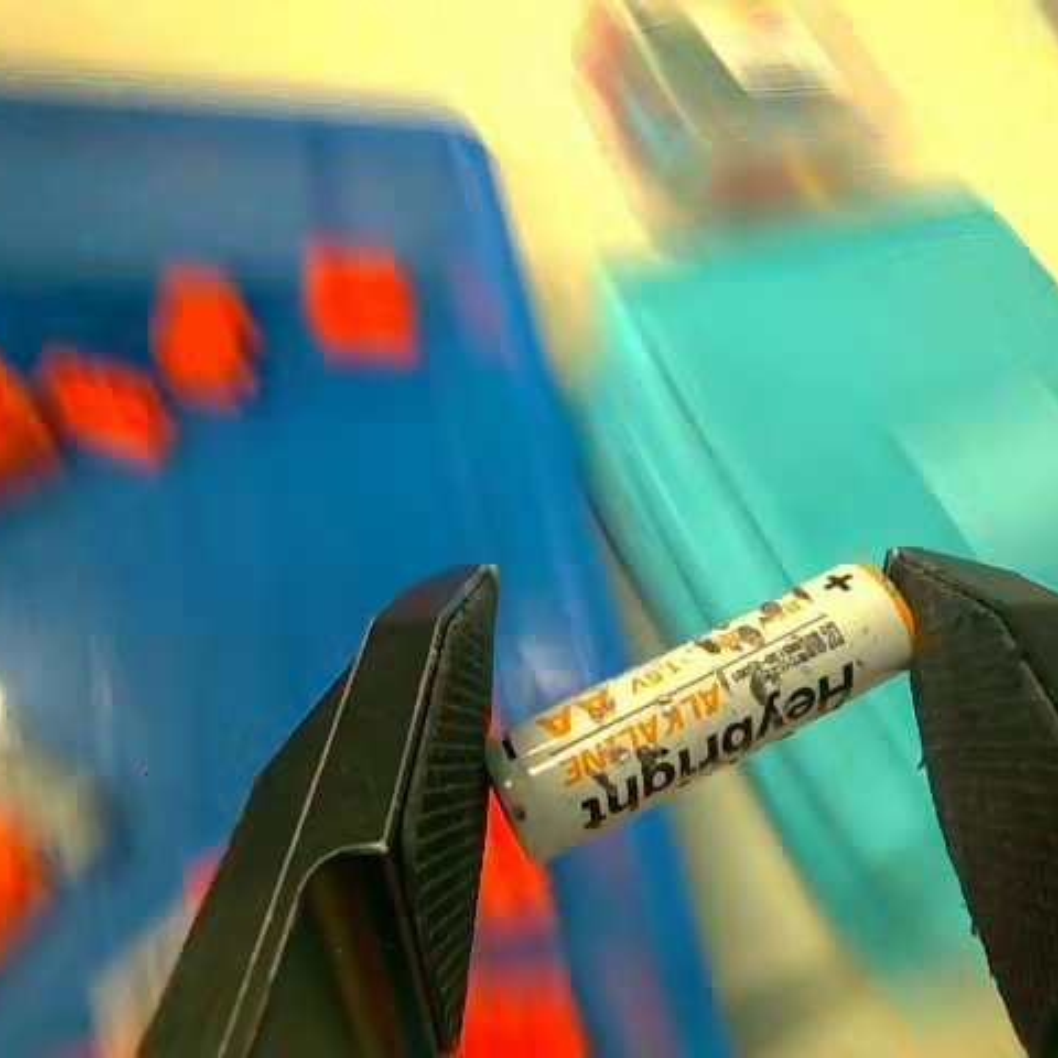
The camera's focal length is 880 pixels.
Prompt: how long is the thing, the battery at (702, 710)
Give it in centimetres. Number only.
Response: 4.8

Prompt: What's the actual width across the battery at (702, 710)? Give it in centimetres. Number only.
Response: 1.3

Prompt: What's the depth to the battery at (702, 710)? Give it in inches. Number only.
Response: 3.5

